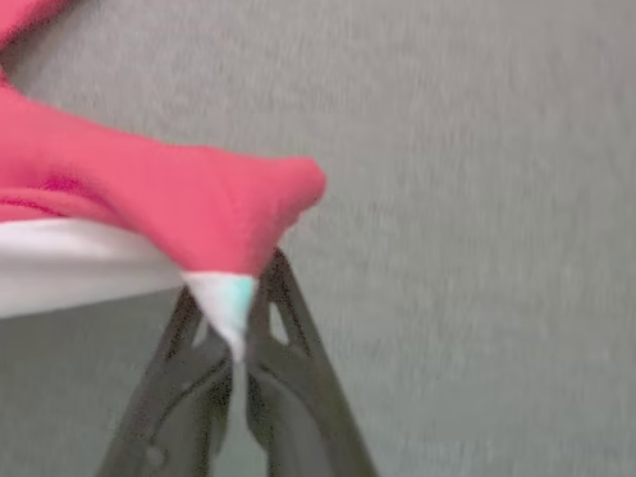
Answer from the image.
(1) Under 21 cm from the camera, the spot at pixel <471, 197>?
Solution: No.
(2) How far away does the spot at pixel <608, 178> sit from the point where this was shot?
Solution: Maybe 29.4 cm.
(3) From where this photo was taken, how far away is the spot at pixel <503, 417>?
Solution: The spot at pixel <503, 417> sits about 23.8 cm away.
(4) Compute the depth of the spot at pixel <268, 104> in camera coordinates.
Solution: The camera is 27.4 cm from the spot at pixel <268, 104>.
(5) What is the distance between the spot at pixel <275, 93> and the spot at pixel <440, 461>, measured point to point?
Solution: About 16.1 cm, straight-line.
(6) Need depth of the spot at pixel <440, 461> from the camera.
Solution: I'd estimate 22.7 cm.
